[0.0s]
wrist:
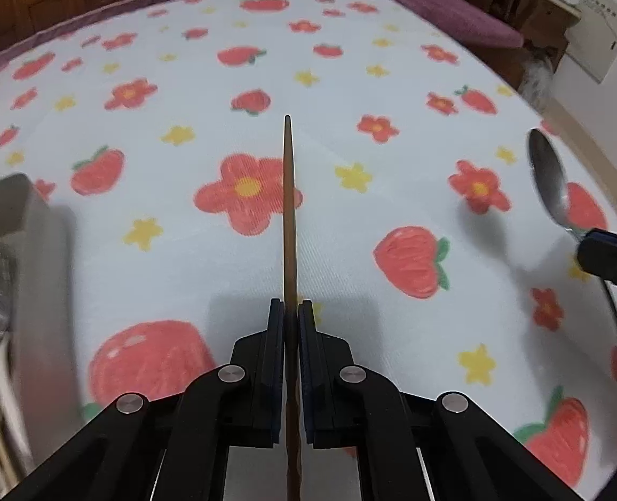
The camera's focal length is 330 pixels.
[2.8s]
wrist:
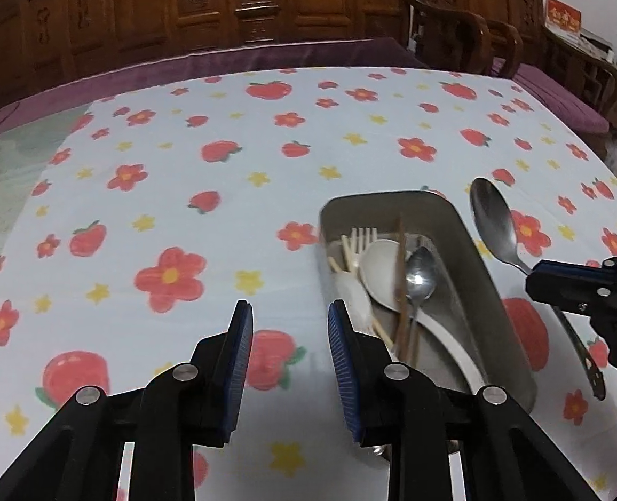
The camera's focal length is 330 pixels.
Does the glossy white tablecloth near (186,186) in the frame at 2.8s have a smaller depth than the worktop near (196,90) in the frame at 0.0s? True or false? false
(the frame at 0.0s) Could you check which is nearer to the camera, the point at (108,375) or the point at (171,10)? point at (108,375)
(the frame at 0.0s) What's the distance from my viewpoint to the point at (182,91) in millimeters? 267
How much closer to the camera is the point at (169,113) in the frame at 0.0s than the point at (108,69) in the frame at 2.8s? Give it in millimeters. 730
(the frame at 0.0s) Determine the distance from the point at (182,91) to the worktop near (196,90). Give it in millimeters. 14
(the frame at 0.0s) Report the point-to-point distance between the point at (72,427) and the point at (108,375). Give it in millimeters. 38
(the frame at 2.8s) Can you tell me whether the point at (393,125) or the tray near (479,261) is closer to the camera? tray near (479,261)
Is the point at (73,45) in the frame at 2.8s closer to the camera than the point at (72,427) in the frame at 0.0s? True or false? false
